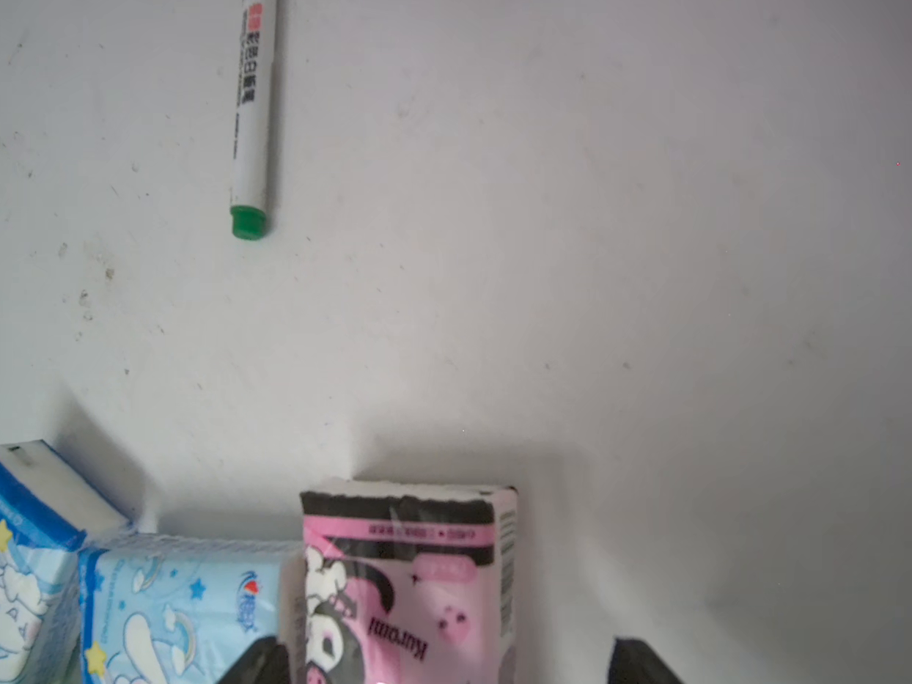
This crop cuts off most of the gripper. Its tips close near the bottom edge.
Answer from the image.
### The blue packet at pixel (x=180, y=635) sits on which side of the fingers, left or right?
left

### What side-to-side motion aligns the claw with the pink packet at pixel (x=409, y=635)?
0.6 centimetres to the left

### Question for the scene: gripper goes 1 centimetre ahead in its facing direction — is the blue packet at pixel (x=180, y=635) still beyond it? Answer yes or no.
yes

### Give the along-axis distance from the fingertip plane to the pink packet at pixel (x=409, y=635).
1.0 centimetres

